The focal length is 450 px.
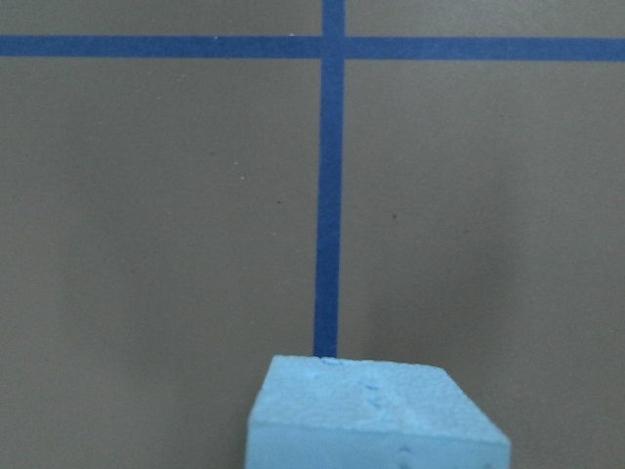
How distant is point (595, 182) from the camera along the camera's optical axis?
18.3 centimetres

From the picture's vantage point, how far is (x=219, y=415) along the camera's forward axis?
7.48 inches

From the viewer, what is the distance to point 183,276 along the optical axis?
19.4cm

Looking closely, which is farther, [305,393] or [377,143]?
[377,143]

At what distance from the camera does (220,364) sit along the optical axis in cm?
19.1

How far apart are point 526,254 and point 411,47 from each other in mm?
99

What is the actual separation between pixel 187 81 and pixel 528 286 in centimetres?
16.9

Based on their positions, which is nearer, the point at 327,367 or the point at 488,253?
the point at 327,367

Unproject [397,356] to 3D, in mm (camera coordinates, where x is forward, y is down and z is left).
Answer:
(186, 51, -35)

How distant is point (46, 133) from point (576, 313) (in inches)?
9.41

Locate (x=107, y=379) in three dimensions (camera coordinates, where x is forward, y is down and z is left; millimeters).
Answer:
(194, 63, 88)

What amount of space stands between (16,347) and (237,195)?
119 mm

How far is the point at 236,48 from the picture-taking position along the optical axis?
0.20 m

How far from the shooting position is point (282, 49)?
0.638ft

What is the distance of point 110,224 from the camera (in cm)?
19.7

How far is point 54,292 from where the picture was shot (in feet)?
0.65

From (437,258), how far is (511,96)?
0.07 m

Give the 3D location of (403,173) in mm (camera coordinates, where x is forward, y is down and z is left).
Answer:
(189, -25, -38)

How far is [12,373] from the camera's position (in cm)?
19.7

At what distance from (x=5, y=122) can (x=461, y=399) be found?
21.7cm

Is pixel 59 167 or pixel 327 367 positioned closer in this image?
pixel 327 367
